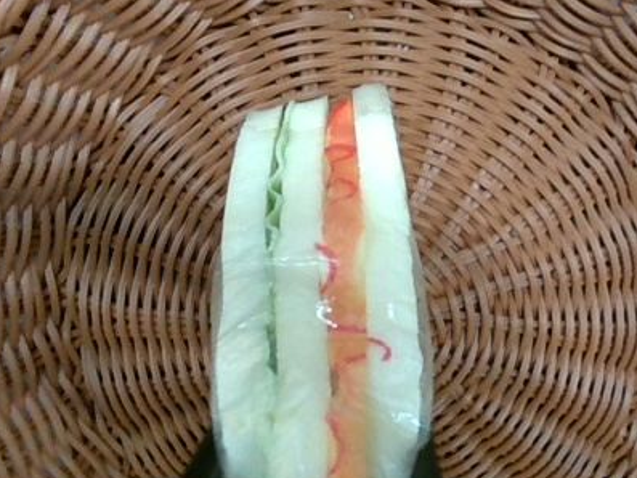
| closer: the sandwich at column 320, row 339 or the round reddish-brown wicker basket at column 621, row 180 | the sandwich |
| distance the sandwich at column 320, row 339 to the round reddish-brown wicker basket at column 621, row 180 | 5.1 inches |
| the surface at column 559, row 453 to the surface at column 143, row 156 straight line | 7.2 inches |
| closest between the surface at column 355, row 464 and the surface at column 467, row 305 | the surface at column 355, row 464 |
| camera range to the surface at column 397, row 328 | 5.6 inches |
